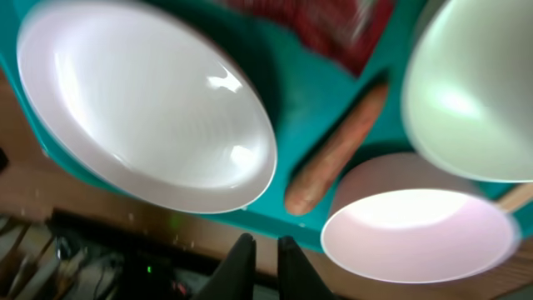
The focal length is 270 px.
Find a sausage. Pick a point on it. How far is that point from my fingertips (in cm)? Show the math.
Where the fingertips would meet: at (264, 246), depth ≈ 9.5 cm
Sausage: at (310, 186), depth ≈ 20.1 cm
Ahead = object depth - fingertip depth = 20.1 - 9.5 = 10.6 cm
Right of the fingertips ≈ 3.3 cm
Down from the fingertips ≈ -0.8 cm
Distance = √(ahead² + right² + down²) = √(10.6² + 3.3² + (-0.8)²) = 11.1 cm
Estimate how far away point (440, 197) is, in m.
0.216
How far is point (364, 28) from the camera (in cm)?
13.6
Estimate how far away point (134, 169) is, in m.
0.256
